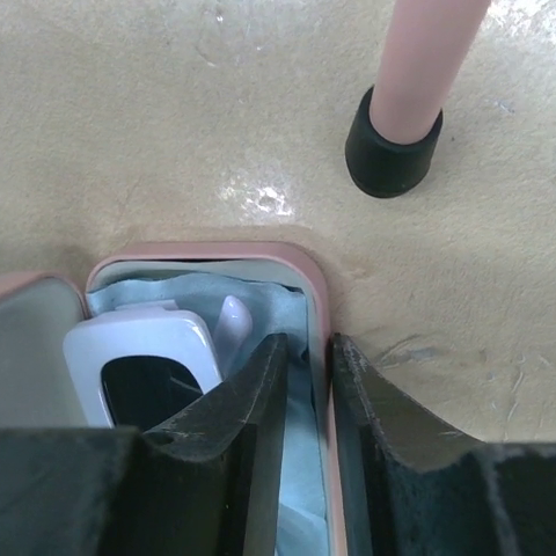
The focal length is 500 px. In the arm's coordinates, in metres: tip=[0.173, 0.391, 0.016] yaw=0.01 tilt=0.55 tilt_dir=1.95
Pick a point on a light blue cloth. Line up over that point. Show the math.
Light blue cloth: at (276, 306)
Going straight down, the gripper lands at: (305, 373)
Error right in the image ≈ -0.007 m
Error up in the image ≈ 0.022 m
Image right, in the arm's axes = (cos(yaw), sin(yaw)) = (cos(0.01), sin(0.01)) = (1.000, 0.010)
Image up, in the arm's axes = (-sin(yaw), cos(yaw)) = (-0.010, 1.000)
Move = error right × image right + error up × image up = -0.007 × (1.000, 0.010) + 0.022 × (-0.010, 1.000) = (-0.007, 0.022) m
Target = tip + move = (0.173, 0.391) + (-0.007, 0.022) = (0.166, 0.413) m
Length of the move = √((-0.007)² + 0.022²) = 0.023 m
Lined up to begin with (within 0.02 m)? 0.023 ≥ 0.02, so no
